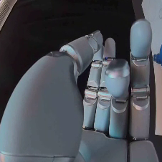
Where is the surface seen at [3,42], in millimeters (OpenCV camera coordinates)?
(-944, -363, 909)

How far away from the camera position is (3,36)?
953mm

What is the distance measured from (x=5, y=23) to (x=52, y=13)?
0.858 meters

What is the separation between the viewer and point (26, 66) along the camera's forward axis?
717 mm

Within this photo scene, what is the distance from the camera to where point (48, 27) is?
814mm

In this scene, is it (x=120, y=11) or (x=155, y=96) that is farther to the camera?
(x=120, y=11)

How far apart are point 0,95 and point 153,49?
1054 millimetres

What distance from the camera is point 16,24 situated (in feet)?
3.158

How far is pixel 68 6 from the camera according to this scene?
85.5 cm

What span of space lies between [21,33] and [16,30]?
159 mm

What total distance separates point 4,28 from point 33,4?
0.496m

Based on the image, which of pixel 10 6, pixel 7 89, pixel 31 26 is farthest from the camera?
pixel 10 6

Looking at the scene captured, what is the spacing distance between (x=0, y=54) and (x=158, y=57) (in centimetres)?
129.9

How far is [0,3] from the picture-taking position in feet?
3.237

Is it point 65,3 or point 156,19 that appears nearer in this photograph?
point 156,19

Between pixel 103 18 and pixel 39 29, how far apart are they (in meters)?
0.594

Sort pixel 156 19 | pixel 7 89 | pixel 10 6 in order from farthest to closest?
pixel 10 6 → pixel 7 89 → pixel 156 19

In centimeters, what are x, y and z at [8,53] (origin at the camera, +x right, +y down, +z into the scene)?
(-74.6, -22.1, 82.0)

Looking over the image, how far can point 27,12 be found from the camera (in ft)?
3.268

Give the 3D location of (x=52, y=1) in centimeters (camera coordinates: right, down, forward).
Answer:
(-32.5, -74.9, 95.4)

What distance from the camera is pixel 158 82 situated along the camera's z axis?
22.6 centimetres

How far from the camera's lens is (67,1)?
0.892 m

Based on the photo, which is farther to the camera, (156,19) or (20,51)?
(20,51)
